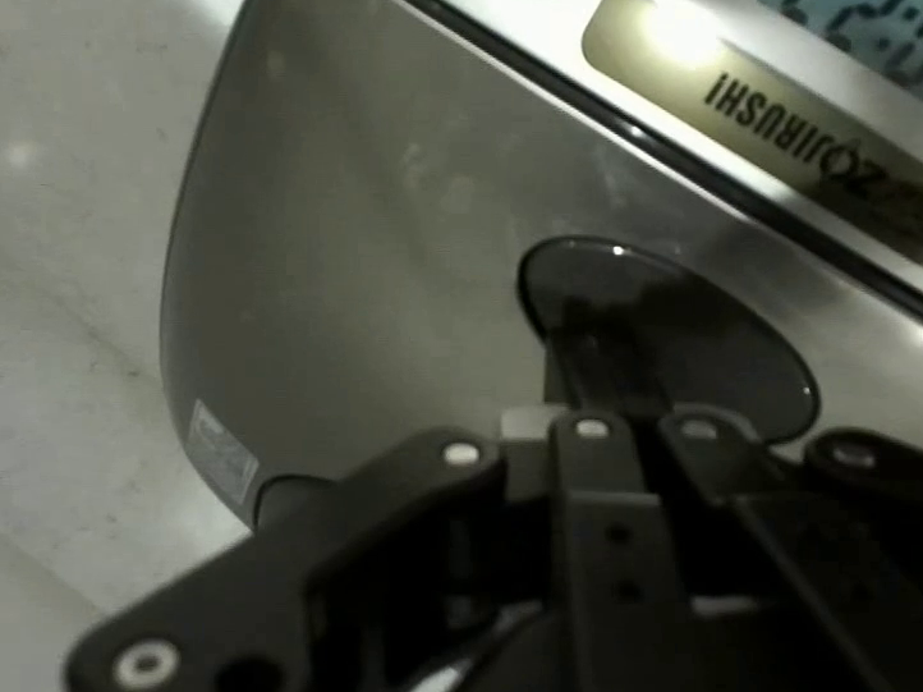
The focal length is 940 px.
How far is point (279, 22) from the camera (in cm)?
17.9
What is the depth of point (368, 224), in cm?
18.5
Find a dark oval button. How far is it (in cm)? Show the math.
Pixel: (736, 357)
Opposite edges: (524, 258), (819, 404)
Span in pixels = √((819 - 524)² + (404 - 258)²) = 329 px
Real span ≈ 5.8 cm
Distance from the camera = focal length × real span / span in pixels = 940 × 5.8 / 329 = 16.6 cm
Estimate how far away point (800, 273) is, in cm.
15.5
